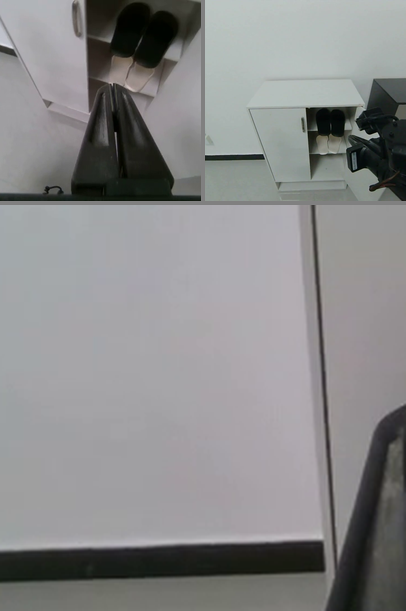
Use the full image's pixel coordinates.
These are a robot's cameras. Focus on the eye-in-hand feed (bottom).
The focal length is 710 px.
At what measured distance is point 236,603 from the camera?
3.424 feet

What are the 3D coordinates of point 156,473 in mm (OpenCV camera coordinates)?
(-58, 90, 989)

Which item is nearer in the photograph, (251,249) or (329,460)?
(329,460)

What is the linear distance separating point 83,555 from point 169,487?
194 millimetres

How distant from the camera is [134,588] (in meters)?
1.10

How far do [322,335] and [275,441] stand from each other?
421mm

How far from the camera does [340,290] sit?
0.50 m

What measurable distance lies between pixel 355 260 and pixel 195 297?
35.5cm

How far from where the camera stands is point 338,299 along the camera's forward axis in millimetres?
500

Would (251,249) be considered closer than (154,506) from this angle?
Yes

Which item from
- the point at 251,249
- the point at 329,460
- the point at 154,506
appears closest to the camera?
the point at 329,460

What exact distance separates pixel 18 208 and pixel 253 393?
1.047 feet

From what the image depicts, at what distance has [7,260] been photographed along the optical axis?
2.726ft

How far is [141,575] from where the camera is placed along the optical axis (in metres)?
1.10

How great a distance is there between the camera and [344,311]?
505mm

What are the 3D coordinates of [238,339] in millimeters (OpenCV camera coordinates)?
(44, -79, 842)

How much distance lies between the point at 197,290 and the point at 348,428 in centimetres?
30.9

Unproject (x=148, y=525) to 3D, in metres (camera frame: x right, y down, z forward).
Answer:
(-0.074, 0.170, 1.052)

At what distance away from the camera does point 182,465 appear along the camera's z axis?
97.5cm

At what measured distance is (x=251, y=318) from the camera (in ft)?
2.70

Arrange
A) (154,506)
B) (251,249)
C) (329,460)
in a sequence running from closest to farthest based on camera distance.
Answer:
(329,460)
(251,249)
(154,506)

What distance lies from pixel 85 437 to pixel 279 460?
250 millimetres
